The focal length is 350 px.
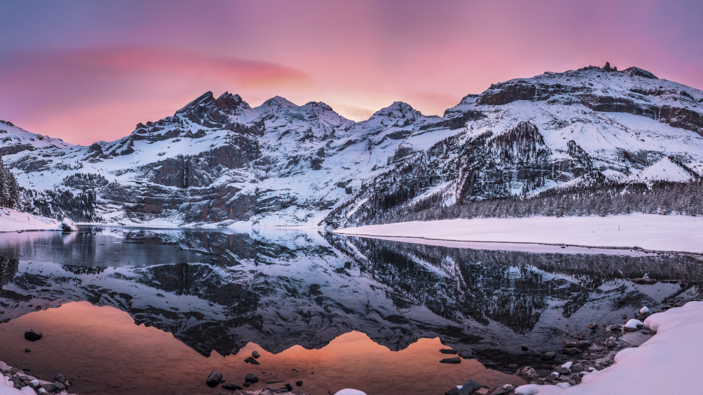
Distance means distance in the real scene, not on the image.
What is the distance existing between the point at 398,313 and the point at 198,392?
390 inches

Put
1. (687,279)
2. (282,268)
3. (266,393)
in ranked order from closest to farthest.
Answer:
(266,393) → (687,279) → (282,268)

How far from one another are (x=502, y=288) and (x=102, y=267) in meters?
27.8

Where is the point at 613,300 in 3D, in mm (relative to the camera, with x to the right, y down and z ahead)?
(11847, 4797, 17207)

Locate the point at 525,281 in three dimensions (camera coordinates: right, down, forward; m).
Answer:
(10.68, 5.31, 22.80)

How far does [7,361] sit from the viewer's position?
7413mm

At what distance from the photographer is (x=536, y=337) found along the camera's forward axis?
12009 millimetres

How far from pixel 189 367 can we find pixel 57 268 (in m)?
21.0

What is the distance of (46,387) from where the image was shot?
6258 millimetres

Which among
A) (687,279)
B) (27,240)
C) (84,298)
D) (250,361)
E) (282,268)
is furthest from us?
(27,240)

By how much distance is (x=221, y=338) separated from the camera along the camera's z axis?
1104cm

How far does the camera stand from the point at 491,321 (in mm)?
14033

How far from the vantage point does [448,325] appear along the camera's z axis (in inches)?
532

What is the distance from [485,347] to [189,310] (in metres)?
11.6

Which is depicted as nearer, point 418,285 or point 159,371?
point 159,371

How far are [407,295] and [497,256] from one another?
21892 millimetres

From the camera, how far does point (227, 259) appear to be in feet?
116

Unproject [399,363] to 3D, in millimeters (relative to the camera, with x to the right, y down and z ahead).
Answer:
(1290, 4660, 9636)

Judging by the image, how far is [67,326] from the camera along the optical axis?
34.7ft

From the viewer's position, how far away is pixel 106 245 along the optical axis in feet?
149

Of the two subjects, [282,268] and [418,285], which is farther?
[282,268]

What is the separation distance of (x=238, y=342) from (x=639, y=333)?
1216 centimetres

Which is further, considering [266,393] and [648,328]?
[648,328]
